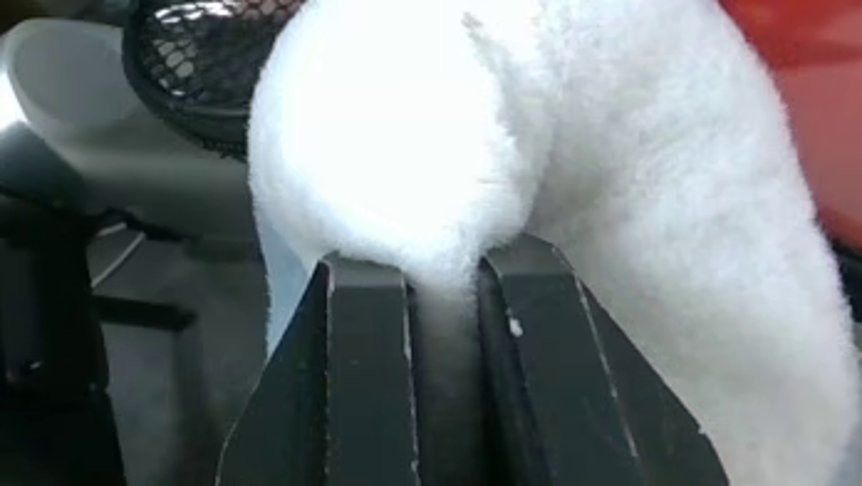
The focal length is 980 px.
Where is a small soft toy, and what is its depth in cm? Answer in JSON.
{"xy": [511, 73], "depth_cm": 9.4}
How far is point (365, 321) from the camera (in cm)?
7.6
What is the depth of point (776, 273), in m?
0.11
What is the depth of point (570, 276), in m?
0.08
